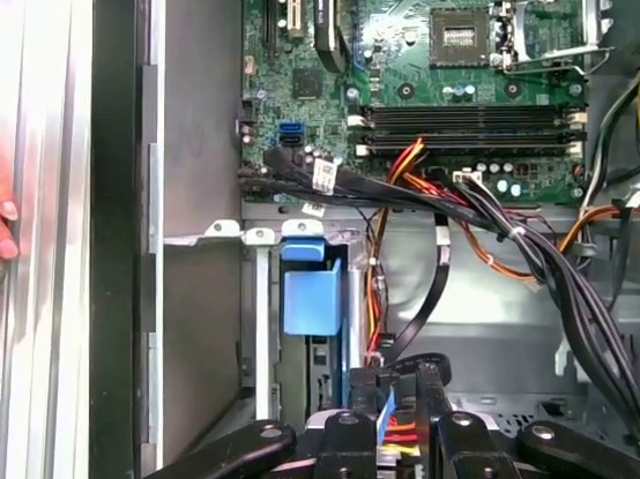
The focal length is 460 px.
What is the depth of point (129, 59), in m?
0.179
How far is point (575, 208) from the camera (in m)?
0.324
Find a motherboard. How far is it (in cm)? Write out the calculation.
Position in the image: (376, 32)
Edges: (244, 60), (561, 65)
Size in pixels = sqrt((561 - 244)**2 + (65 - 60)**2) = 317 px
Physical size ~ 22.4 cm
Depth = focal length * physical size / size in pixels = 460 * 22.4 / 317 = 32.5 cm
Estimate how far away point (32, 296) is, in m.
0.366
